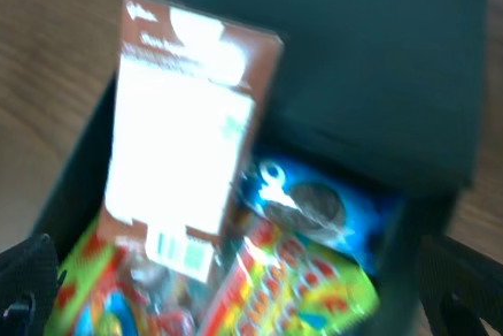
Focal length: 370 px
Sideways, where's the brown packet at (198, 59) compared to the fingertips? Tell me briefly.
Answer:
1.6cm to the left or so.
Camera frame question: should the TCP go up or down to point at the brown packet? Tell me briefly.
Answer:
The gripper should go up.
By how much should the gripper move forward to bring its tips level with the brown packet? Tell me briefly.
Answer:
9.2cm.
